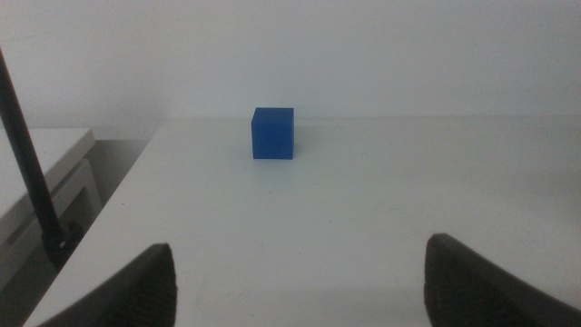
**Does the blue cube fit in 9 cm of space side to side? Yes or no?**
yes

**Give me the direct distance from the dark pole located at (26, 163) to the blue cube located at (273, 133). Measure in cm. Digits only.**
26.4

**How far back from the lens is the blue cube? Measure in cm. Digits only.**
51.3

